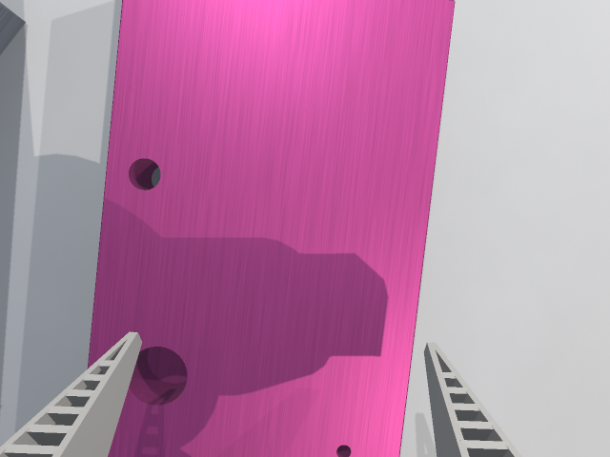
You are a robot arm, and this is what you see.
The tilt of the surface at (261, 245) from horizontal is 0°.
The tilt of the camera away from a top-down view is 2°.
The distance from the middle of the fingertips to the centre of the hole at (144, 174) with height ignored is 7 cm.
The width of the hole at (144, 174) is 1 cm.
